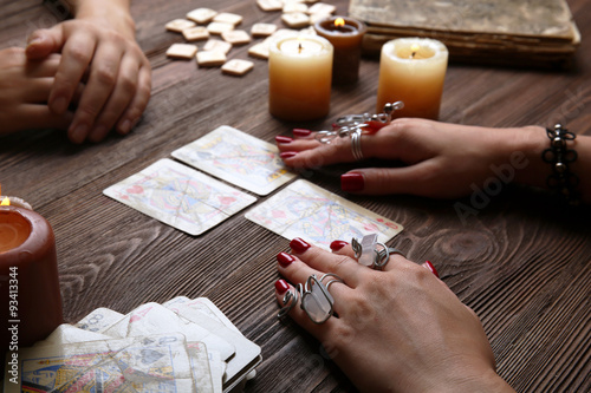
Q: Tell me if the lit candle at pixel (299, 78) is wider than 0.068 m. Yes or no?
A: No.
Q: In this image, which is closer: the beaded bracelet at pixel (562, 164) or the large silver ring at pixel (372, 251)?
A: The large silver ring.
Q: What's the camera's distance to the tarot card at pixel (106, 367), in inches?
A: 20.1 in.
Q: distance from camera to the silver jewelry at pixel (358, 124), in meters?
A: 0.724 m.
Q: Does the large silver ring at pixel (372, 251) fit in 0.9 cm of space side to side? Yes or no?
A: No.
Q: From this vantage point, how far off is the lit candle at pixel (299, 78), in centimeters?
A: 76.8 cm.
